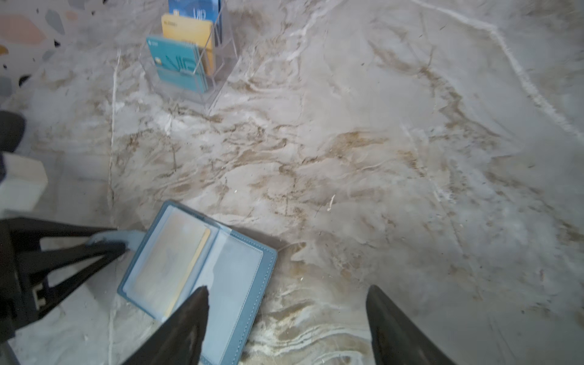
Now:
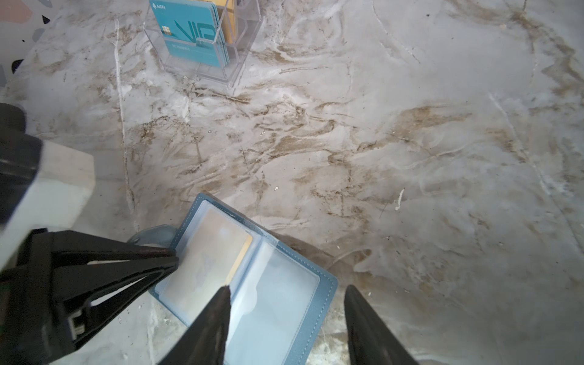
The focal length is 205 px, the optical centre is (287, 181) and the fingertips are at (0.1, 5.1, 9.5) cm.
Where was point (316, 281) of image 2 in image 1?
[260, 255]
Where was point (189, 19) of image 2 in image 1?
[176, 54]
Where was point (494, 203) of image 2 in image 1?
[400, 207]
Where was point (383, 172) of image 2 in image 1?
[320, 181]
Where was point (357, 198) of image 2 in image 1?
[298, 201]
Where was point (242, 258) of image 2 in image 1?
[202, 249]
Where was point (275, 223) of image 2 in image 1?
[232, 220]
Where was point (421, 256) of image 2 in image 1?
[344, 248]
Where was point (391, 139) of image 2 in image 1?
[328, 155]
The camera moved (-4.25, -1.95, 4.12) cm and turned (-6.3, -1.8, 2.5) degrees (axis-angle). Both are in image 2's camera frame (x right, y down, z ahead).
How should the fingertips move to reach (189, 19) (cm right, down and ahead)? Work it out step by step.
Match in image 1: (176, 54)
Lens distortion: small
With the camera's turn undone = (176, 54) rotated by (6.3, 1.8, -2.5) degrees = (170, 28)
Disparity in x = 170 - 189 = -19 px
Pixels from centre = 170 - 287 = -117 px
Depth = (focal length × move right - pixels from centre × move ahead) / disparity = (205 × (-4.25) - (-117) × 4.12) / (-19) = (-871.25 - (-482.04)) / (-19) = -389.21 / (-19) = 20.5 cm
Right of the camera ≈ -9.9 cm
Down from the camera ≈ -15.2 cm
From the fingertips = (right, down, depth) - fingertips = (-9.9, -15.2, 20.5) - (0.1, 5.1, 9.5) = (-10.0, -20.3, 11.0) cm
Between the fingers? no
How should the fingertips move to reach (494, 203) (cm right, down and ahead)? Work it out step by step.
Match in image 1: (400, 207)
Lens distortion: small
With the camera's turn undone = (400, 207) rotated by (6.3, 1.8, -2.5) degrees = (408, 179)
Disparity in x = 408 - 494 = -86 px
Pixels from centre = 408 - 287 = 121 px
Depth = (focal length × move right - pixels from centre × move ahead) / disparity = (205 × (-4.25) - 121 × 4.12) / (-86) = (-871.25 - 498.52) / (-86) = -1369.77 / (-86) = 15.9 cm
Right of the camera = (x - centre x) × depth / focal length = (494 - 287) × 15.9 / 205 = 16.1 cm
Down from the camera = (y - centre y) × depth / focal length = (203 - 181) × 15.9 / 205 = 1.7 cm
From the fingertips = (right, down, depth) - fingertips = (16.1, 1.7, 15.9) - (0.1, 5.1, 9.5) = (16.0, -3.4, 6.4) cm
Between the fingers? no
